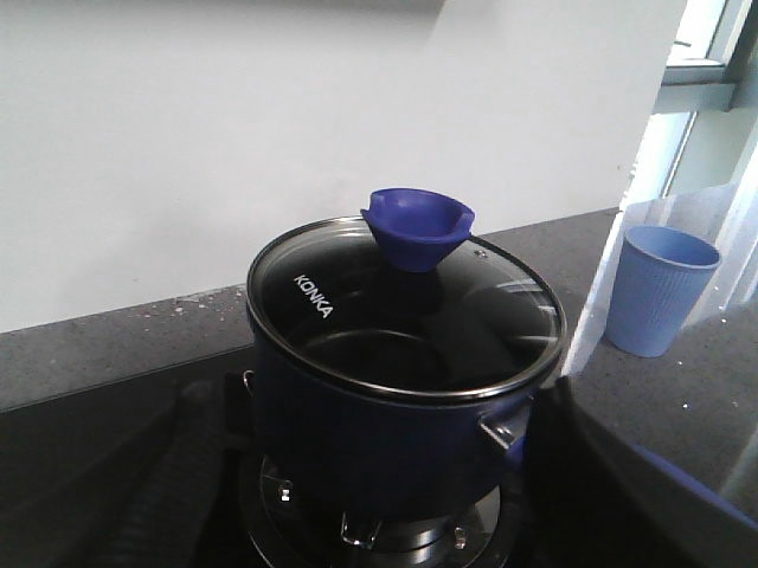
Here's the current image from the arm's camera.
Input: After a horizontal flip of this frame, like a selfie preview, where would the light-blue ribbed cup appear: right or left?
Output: left
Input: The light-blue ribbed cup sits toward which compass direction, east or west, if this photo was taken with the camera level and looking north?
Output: east
